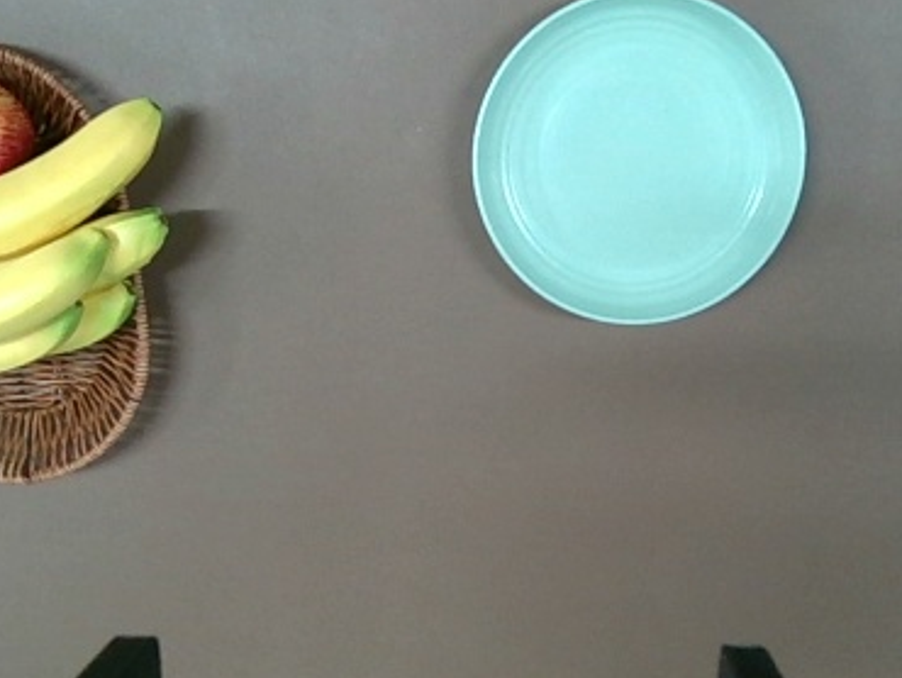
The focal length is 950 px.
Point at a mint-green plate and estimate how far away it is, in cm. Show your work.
Position in the image: (642, 135)
Endpoints: (474, 156), (803, 156)
Span in the image = 803 − 474 = 329 px
Physical span ≈ 19.7 cm
Distance from the camera = focal length × physical span ÷ span in the image = 950 × 19.7 ÷ 329 = 56.9 cm
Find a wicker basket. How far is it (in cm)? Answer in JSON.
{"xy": [35, 423], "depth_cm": 62.6}
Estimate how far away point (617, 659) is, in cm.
67.6
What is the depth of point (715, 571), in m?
0.657
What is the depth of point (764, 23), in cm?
56.7
